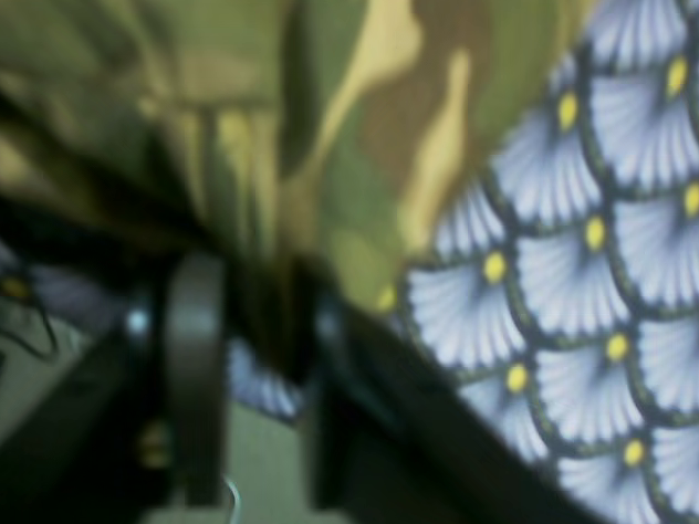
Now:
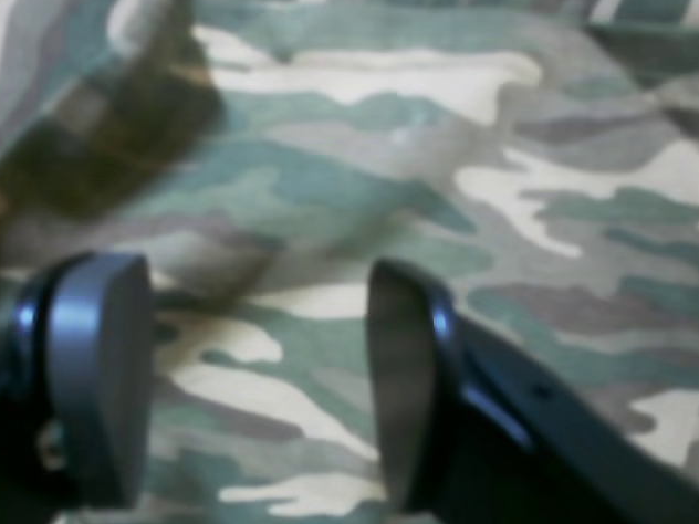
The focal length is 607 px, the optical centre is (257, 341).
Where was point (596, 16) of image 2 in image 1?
out of view
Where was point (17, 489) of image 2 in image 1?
on the gripper
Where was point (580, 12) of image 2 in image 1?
out of view
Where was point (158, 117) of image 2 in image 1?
out of view
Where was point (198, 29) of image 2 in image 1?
out of view
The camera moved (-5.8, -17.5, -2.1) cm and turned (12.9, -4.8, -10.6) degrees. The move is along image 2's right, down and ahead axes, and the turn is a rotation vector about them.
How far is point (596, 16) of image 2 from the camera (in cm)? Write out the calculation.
Same point in image 1: out of view, so can't triangulate
Estimated depth ≈ 15.9 cm
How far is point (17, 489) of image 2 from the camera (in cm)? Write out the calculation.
Same point in image 1: it moves with the camera, so can't triangulate
Estimated depth ≈ 8.5 cm
